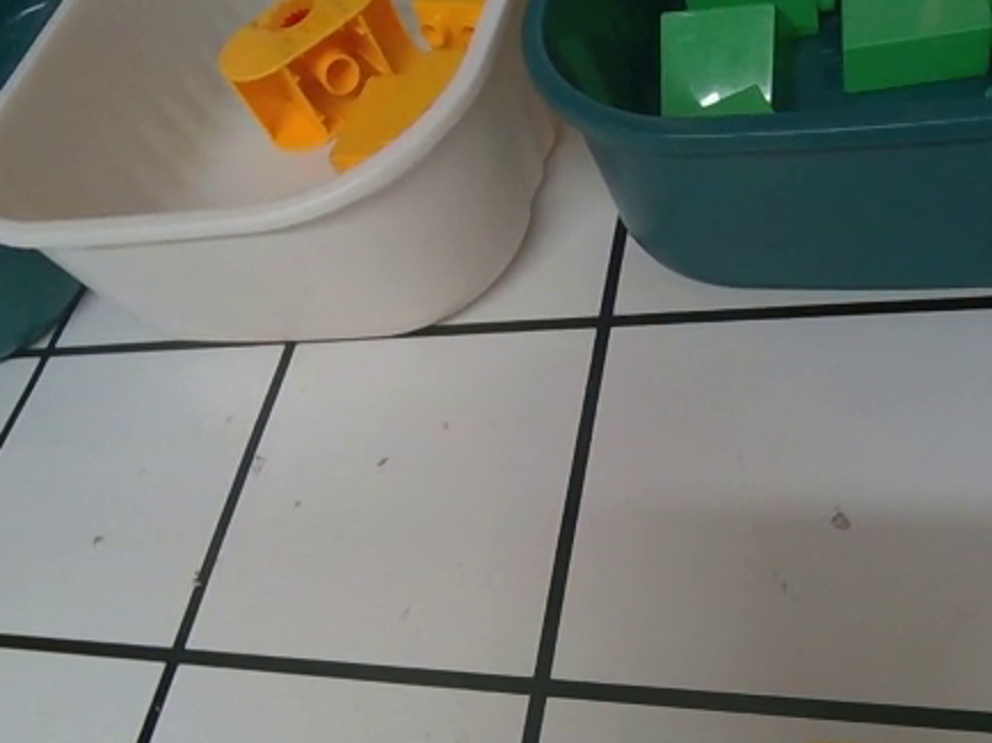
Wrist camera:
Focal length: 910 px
Suppose a fan blew on the teal container at 910,188 from the side that faces away from the centre of the picture. Which way would it get pushed, left or right?
1. right 2. left
-> 2.
If the picture loses rows of pixels from its top, does the orange lego at 300,62 outlast the white tile at 798,524?
1. no 2. yes
-> 1.
If the camera fired its flash, would the orange lego at 300,62 catch more of that light than the white tile at 798,524?
1. yes 2. no
-> 2.
If this photo were rotated 180 degrees, which would then sit nearer the bottom edge, the orange lego at 300,62 or the white tile at 798,524?
1. the orange lego 2. the white tile
-> 1.
